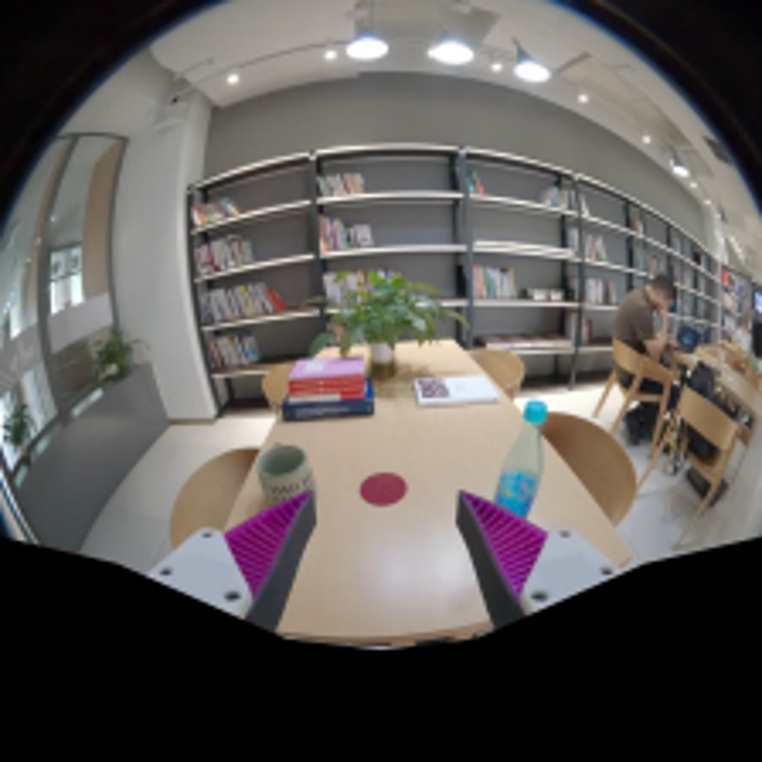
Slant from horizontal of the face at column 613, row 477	69 deg
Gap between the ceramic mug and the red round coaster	8.6 centimetres
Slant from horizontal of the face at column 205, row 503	63 deg
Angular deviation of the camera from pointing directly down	67 deg
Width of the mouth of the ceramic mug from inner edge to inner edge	9.0 centimetres
